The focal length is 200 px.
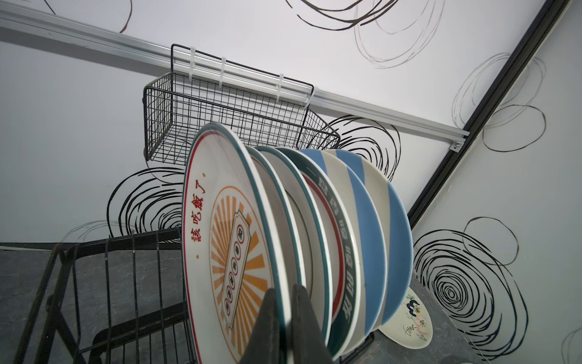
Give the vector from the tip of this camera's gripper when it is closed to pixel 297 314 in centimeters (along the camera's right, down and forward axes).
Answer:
(0.6, -0.5, -2.0)

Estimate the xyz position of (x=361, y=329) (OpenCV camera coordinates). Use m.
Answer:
(0.061, 0.109, 0.160)

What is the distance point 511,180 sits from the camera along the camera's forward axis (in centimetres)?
51.9

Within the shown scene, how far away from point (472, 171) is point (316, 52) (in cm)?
56.7

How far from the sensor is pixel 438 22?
1.447 feet

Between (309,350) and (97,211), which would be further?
(97,211)

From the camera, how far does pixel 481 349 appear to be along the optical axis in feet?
1.767

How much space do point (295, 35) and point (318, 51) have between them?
5.4cm

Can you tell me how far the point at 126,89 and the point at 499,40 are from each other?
2.756ft

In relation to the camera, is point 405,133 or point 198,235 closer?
point 198,235

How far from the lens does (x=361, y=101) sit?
48.7cm

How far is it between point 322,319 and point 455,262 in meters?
0.723

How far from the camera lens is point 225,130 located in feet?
0.382

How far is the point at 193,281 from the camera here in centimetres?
21.7

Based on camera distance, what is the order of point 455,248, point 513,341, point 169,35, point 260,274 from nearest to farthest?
point 260,274
point 169,35
point 513,341
point 455,248

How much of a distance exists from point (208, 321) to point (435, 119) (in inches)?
27.04

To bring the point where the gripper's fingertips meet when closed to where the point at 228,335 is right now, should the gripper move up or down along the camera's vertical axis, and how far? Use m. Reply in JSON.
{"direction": "down", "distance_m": 0.072}

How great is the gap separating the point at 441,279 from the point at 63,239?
1054mm

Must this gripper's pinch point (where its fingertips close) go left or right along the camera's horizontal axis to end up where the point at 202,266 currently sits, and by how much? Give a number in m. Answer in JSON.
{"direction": "left", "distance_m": 0.083}

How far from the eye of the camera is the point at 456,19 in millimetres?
446

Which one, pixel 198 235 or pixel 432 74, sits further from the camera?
pixel 432 74

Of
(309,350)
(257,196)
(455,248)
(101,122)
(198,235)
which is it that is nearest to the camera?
(309,350)

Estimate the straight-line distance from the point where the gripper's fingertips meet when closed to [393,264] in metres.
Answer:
0.136

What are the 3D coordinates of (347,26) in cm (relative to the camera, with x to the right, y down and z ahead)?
(12.5, -28.8, 40.5)

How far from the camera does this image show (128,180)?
1.519ft

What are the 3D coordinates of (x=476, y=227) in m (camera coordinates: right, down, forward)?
(0.546, 0.122, 0.576)

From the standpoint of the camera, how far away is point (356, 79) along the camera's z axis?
0.461 metres
